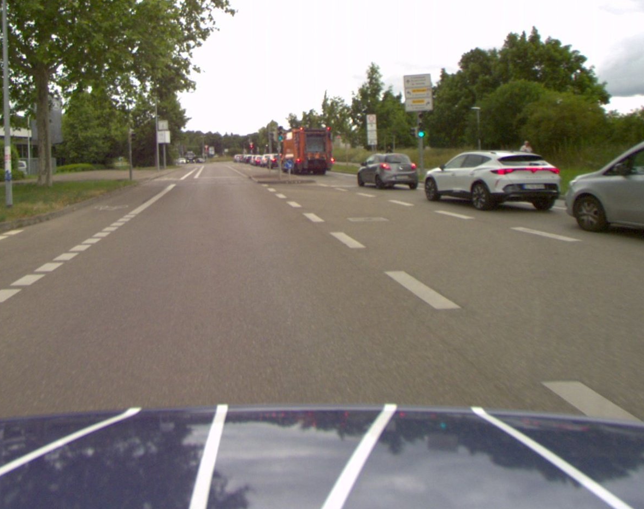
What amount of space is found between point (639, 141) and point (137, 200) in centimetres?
2524

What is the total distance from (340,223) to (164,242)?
14.8 feet

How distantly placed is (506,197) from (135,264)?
905 cm

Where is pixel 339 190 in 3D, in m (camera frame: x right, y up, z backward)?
(0.58, 2.83, -22.25)

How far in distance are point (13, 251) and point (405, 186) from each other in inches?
633

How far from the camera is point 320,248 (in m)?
9.03

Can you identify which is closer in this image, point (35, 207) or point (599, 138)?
point (35, 207)

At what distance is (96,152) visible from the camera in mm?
54584

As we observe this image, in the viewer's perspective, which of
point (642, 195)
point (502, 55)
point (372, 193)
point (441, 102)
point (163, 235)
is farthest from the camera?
point (441, 102)

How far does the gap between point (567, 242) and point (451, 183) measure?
5.12 m

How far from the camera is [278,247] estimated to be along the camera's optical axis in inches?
357

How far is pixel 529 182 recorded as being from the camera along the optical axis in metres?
12.8

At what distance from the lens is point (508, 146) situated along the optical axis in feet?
111

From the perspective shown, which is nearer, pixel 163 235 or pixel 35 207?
pixel 163 235

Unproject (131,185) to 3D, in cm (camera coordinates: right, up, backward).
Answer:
(-925, 315, -2264)

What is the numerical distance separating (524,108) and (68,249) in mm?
29754

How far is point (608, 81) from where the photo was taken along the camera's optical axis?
3740 cm

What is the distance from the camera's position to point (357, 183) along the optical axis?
86.4 ft

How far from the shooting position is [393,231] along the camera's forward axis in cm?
1099

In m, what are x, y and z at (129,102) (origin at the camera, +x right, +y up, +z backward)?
(-9.87, 7.55, -23.16)

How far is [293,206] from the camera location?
15.3m

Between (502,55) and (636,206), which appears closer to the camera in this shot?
(636,206)

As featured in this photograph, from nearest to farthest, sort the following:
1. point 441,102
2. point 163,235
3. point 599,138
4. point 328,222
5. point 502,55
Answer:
point 163,235 → point 328,222 → point 599,138 → point 502,55 → point 441,102
